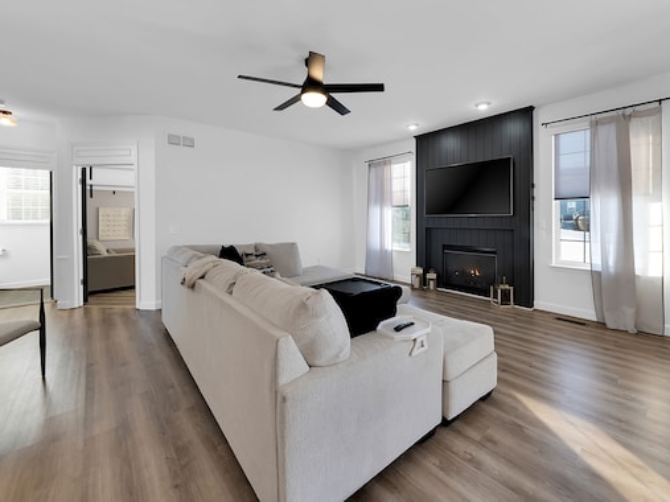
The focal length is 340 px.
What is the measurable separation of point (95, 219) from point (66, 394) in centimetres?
641

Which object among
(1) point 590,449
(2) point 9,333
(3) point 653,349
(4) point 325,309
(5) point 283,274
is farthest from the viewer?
(5) point 283,274

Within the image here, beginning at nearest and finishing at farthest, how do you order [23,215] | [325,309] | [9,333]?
[325,309]
[9,333]
[23,215]

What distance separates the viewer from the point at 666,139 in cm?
323

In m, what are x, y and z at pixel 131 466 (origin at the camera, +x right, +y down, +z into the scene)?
(-0.99, 1.07, 1.78)

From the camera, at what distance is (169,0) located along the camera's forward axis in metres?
2.40

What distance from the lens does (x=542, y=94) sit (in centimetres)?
383

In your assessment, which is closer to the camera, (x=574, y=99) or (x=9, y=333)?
(x=9, y=333)

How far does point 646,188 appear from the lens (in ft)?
10.9

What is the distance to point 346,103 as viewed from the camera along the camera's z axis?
14.2 feet

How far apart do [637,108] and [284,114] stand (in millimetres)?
4189

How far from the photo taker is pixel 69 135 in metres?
5.15

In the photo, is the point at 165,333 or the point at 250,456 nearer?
the point at 250,456

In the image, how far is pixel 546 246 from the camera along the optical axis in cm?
430

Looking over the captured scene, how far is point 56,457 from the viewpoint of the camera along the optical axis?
1.88 metres

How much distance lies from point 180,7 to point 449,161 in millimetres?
4099

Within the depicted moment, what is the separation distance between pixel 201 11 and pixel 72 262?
4258 mm

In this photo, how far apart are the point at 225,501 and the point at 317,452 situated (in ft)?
1.85

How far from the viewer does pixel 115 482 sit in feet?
5.49

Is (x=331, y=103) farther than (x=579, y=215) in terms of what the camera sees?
No

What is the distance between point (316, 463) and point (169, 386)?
1.76 metres

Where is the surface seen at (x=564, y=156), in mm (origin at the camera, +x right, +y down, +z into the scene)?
(2922, -1195, 4101)

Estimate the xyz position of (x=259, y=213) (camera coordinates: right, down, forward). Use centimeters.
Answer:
(-128, -66, 609)
